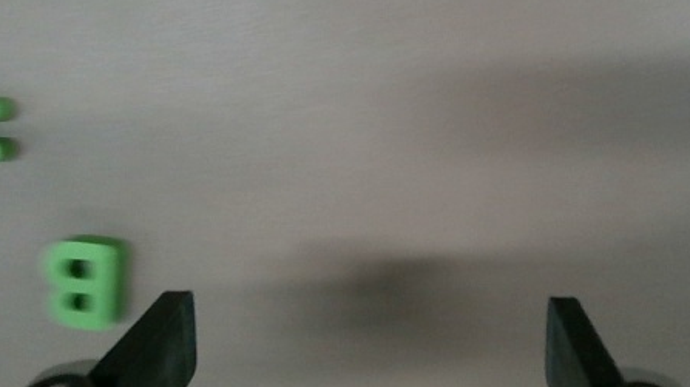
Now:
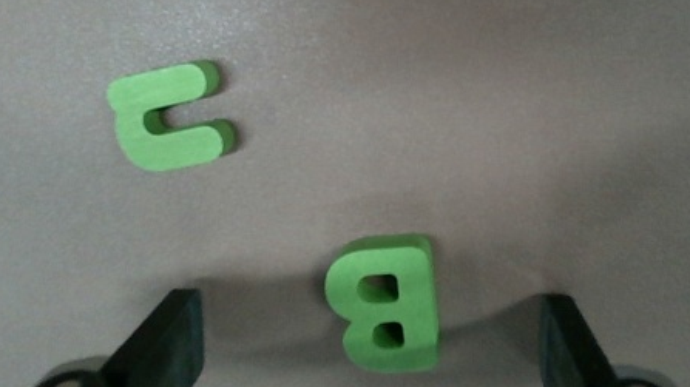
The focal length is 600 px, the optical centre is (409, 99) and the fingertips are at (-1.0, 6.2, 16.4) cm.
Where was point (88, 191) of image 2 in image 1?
out of view
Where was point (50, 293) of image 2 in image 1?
out of view
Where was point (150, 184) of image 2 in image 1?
out of view
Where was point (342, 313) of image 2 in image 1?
[47, 282]
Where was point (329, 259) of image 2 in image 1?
[49, 244]
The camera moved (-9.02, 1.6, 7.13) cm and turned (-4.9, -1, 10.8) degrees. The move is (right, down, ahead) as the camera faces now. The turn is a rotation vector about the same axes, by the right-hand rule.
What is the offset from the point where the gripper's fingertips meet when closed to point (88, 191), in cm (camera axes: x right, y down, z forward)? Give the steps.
Same point in image 1: out of view, so can't triangulate
Depth ≈ 14.7 cm
Right of the camera = (x - centre x) × depth / focal length = (88 - 409) × 14.7 / 600 = -7.9 cm
Down from the camera = (y - centre y) × depth / focal length = (191 - 99) × 14.7 / 600 = 2.3 cm
Offset = (right, down, depth) - fingertips = (-7.9, 2.3, 14.7) - (-1.0, 6.2, 16.4) = (-6.9, -3.9, -1.7) cm
Between the fingers? no
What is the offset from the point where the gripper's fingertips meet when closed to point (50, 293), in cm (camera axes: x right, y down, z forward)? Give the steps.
Same point in image 1: out of view, so can't triangulate
Depth ≈ 15.2 cm
Right of the camera = (x - centre x) × depth / focal length = (50 - 409) × 15.2 / 600 = -9.1 cm
Down from the camera = (y - centre y) × depth / focal length = (293 - 99) × 15.2 / 600 = 4.9 cm
Offset = (right, down, depth) - fingertips = (-9.1, 4.9, 15.2) - (-1.0, 6.2, 16.4) = (-8.1, -1.3, -1.2) cm
Between the fingers? no
